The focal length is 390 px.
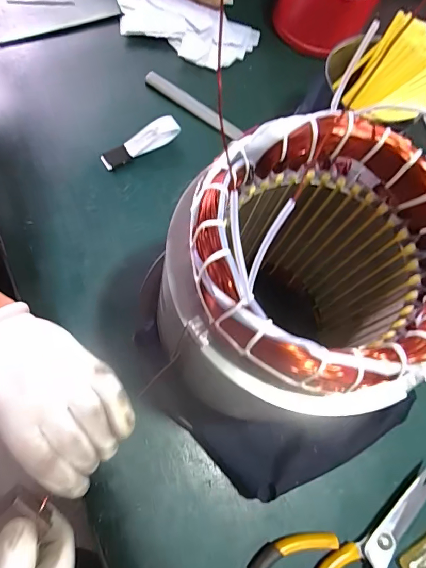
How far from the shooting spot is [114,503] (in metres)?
0.28

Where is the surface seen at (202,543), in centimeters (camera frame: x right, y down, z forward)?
(-1.0, 20.3, 28.5)

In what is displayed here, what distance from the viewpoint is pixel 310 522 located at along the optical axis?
301 mm

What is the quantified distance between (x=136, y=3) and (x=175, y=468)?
1.647 feet

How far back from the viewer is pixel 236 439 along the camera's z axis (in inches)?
11.44

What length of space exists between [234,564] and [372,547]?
0.343 feet

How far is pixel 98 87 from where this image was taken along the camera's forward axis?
1.365 ft

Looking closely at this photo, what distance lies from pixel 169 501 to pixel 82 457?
0.309 ft

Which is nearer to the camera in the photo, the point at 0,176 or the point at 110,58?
the point at 0,176

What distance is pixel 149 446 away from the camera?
29.7 centimetres

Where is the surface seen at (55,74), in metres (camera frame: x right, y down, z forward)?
(-0.173, -0.222, 0.413)

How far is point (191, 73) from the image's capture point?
1.478 ft

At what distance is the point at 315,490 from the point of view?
1.015 feet

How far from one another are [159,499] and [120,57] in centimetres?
45.1

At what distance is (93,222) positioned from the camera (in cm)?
35.6

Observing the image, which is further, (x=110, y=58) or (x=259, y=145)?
(x=110, y=58)

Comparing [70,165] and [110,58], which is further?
[110,58]

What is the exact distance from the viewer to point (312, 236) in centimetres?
29.0

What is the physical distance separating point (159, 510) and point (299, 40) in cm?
52.9

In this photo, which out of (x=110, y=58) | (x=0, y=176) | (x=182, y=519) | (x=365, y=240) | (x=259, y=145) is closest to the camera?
(x=259, y=145)

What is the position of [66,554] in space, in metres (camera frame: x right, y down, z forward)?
(-0.099, 0.183, 0.231)

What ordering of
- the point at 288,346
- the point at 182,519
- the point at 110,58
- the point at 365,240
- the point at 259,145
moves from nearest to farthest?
the point at 288,346
the point at 259,145
the point at 365,240
the point at 182,519
the point at 110,58

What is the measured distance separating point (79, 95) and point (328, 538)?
1.534ft
